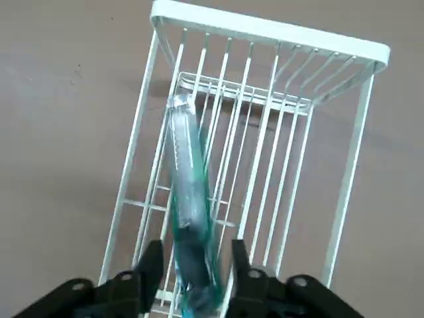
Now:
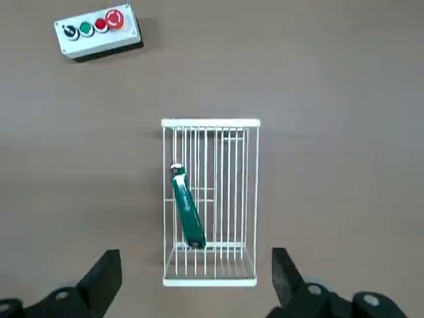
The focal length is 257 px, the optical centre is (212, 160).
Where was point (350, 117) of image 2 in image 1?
out of view
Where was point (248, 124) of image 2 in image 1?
[361, 50]
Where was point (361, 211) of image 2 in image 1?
out of view
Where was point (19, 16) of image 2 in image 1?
out of view
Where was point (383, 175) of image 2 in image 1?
out of view
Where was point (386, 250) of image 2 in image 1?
out of view
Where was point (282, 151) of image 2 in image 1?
[358, 163]
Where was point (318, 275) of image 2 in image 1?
out of view
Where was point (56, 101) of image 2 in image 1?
out of view
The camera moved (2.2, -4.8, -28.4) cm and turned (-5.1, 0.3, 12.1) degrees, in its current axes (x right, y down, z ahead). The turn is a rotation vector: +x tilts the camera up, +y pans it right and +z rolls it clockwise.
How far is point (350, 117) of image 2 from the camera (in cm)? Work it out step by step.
Same point in image 1: out of view, so can't triangulate
Depth by eye ≈ 63.6 cm
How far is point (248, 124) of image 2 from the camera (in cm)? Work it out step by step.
Same point in image 1: (361, 50)
Lens distortion: small
Without the rotation = (361, 50) rotated by (5.1, -0.3, -12.1) degrees = (336, -8)
Parallax in y = -8 − 124 = -132 px
Pixels from centre = -8 − 160 = -168 px
Depth = (focal length × move down − pixels from centre × move ahead) ÷ parallax = (257 × (-4.8) − (-168) × (-28.4)) ÷ (-132) = (-1233.6 − 4771.2) ÷ (-132) = -6004.8 ÷ (-132) = 45.5 cm
